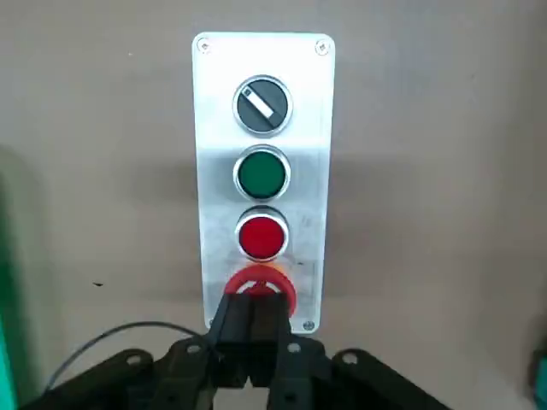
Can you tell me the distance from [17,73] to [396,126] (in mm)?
268

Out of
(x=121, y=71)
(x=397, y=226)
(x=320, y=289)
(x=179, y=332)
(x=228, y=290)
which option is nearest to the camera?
(x=228, y=290)

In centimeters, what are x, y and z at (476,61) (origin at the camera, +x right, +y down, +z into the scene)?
(13.7, -10.0, 22.3)

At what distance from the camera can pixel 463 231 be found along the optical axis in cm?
25.4

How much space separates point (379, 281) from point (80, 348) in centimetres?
26.2

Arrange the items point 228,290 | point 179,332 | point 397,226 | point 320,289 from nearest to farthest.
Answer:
point 228,290 → point 320,289 → point 397,226 → point 179,332

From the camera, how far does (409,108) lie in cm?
23.2

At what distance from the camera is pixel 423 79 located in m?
0.23

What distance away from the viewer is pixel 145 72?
0.23 meters

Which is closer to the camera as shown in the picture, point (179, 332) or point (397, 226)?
point (397, 226)

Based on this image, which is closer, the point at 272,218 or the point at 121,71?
the point at 272,218

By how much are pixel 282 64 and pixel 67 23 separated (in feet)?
0.54

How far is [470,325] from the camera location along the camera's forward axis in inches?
10.85

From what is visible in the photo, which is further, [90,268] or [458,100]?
[90,268]

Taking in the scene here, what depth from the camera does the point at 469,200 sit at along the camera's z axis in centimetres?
24.8

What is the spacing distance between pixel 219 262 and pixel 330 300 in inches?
4.83

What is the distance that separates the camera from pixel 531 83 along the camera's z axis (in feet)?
0.74

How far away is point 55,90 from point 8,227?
116 mm

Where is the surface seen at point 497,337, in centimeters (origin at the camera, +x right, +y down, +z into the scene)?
(18.8, 11.0, 27.8)

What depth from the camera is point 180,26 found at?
0.22 metres

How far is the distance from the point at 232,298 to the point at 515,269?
0.790 feet

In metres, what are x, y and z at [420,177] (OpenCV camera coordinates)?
(0.107, -0.023, 0.244)

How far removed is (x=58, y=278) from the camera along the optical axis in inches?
10.60
